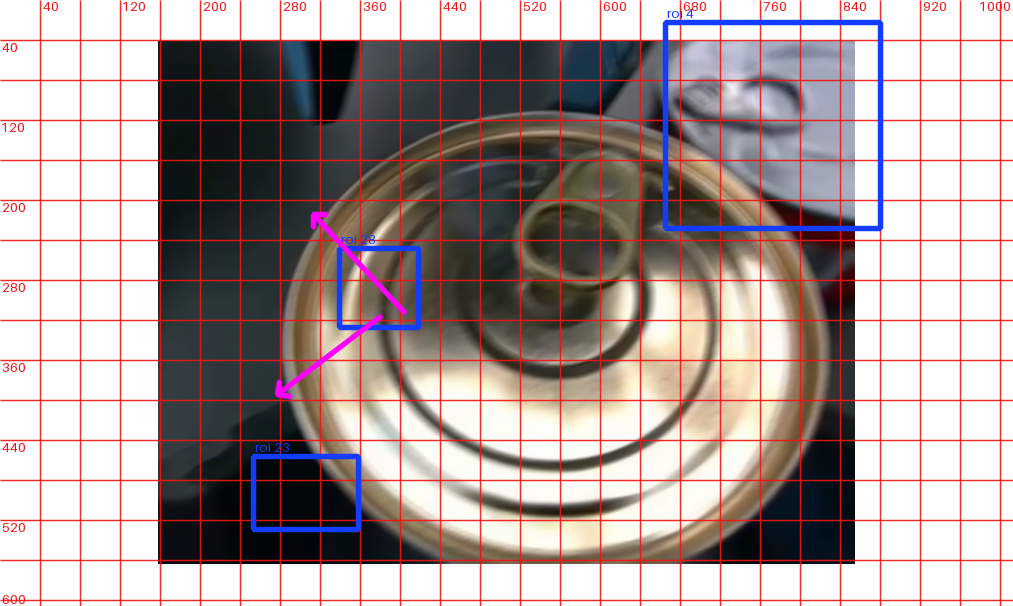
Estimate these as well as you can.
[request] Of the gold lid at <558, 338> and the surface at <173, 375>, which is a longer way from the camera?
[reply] the surface at <173, 375>
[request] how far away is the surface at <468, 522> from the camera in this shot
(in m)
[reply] ~0.067 m
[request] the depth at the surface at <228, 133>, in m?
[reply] ~0.178 m
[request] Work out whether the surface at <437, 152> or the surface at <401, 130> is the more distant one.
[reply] the surface at <401, 130>
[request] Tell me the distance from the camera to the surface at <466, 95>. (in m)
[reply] ~0.185 m
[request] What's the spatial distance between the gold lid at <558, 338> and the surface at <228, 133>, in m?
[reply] ~0.167 m
